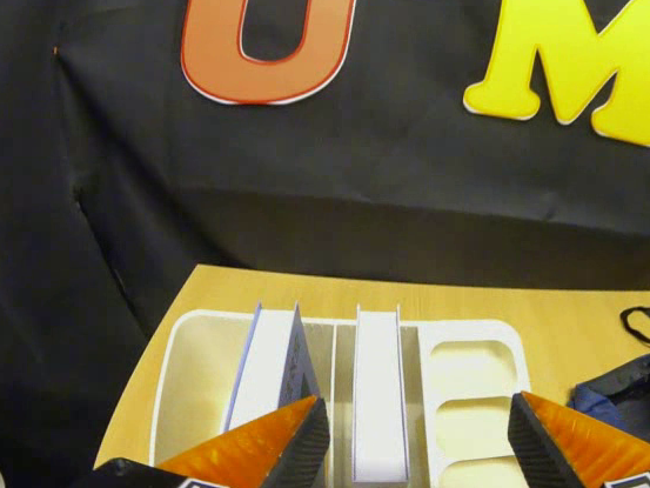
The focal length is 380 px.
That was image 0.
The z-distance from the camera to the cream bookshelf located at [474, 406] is 27.2 cm.
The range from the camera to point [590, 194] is 45.2 cm.
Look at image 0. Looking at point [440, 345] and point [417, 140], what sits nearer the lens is point [440, 345].
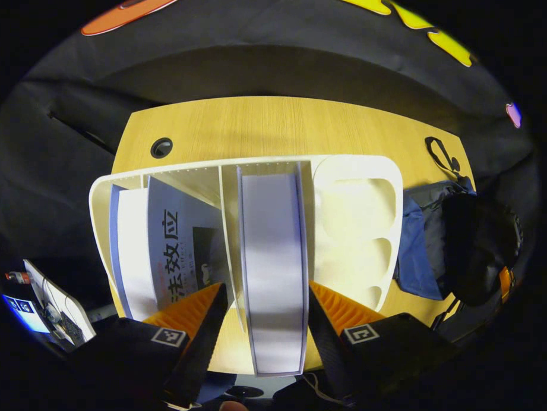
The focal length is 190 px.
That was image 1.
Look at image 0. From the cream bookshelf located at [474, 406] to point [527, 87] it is 43.6 cm.
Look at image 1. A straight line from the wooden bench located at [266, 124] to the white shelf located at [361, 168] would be 27.8 cm long.
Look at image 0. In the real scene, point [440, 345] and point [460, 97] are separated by 35.4 cm, point to point.
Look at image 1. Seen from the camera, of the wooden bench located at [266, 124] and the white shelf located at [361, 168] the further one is the wooden bench.
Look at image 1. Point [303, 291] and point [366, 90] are 45.7 cm apart.
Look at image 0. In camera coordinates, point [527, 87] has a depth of 39.2 cm.
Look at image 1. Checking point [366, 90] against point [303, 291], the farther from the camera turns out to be point [366, 90].
